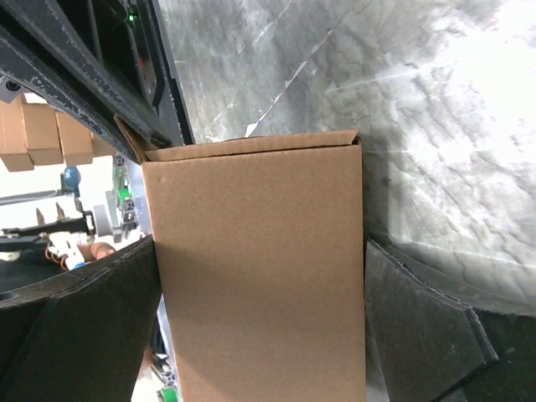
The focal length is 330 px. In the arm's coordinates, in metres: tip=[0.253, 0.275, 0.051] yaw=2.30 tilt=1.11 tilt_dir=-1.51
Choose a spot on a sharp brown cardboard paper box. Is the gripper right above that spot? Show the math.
Sharp brown cardboard paper box: at (257, 219)
Where the gripper would land: (262, 239)
Error right in the image ≈ 0.016 m
Error up in the image ≈ 0.016 m
Image right, in the arm's axes = (cos(yaw), sin(yaw)) = (cos(2.30), sin(2.30)) = (-0.666, 0.746)
Image up, in the arm's axes = (-sin(yaw), cos(yaw)) = (-0.746, -0.666)
Move = error right * image right + error up * image up = 0.016 * (-0.666, 0.746) + 0.016 * (-0.746, -0.666) = (-0.023, 0.001) m
Target = tip + move = (0.253, 0.275) + (-0.023, 0.001) = (0.230, 0.276) m
Length of the move = sqrt((-0.023)^2 + 0.001^2) = 0.023 m
Lined up (within 0.02 m)? 0.023 >= 0.02, so no
